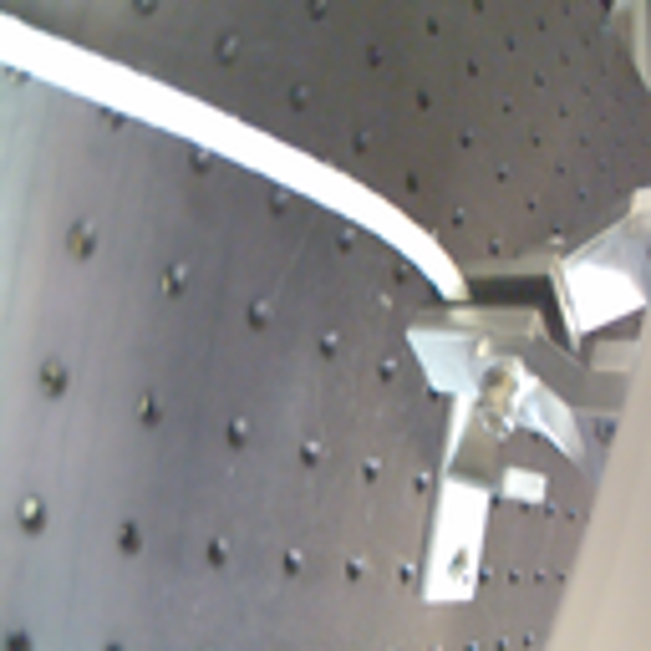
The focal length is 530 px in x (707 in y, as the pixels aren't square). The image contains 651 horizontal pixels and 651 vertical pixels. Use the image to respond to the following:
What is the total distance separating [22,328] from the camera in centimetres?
10.5

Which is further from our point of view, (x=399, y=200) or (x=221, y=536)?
(x=399, y=200)

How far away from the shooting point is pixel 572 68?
0.834ft

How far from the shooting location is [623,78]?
0.992 ft

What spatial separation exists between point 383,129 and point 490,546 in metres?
0.13

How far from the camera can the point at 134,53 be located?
0.394ft

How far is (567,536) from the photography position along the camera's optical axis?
24.5cm

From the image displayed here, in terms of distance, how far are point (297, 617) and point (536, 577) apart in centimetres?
13.8

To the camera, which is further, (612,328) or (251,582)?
(612,328)

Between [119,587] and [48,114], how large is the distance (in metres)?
0.09

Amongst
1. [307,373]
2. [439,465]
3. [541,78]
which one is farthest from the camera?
[541,78]

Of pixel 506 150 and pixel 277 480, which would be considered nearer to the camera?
pixel 277 480

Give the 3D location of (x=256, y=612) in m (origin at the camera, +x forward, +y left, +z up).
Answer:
(0.139, 0.018, -0.060)

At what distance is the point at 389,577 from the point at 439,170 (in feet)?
0.35

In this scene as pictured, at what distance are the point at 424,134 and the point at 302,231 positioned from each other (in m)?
0.06

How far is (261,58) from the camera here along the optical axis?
0.14 m

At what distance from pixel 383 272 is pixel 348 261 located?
0.048 feet

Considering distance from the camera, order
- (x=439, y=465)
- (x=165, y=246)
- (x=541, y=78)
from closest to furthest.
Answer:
(x=165, y=246)
(x=439, y=465)
(x=541, y=78)

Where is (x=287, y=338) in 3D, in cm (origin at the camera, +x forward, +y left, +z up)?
(14.7, 0.9, -0.3)

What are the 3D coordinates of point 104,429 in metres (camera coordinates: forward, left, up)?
(0.116, 0.050, -0.018)

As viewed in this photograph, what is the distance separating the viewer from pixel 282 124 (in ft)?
0.48

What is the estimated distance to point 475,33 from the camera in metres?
0.20

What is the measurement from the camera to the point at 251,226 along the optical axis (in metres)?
0.14
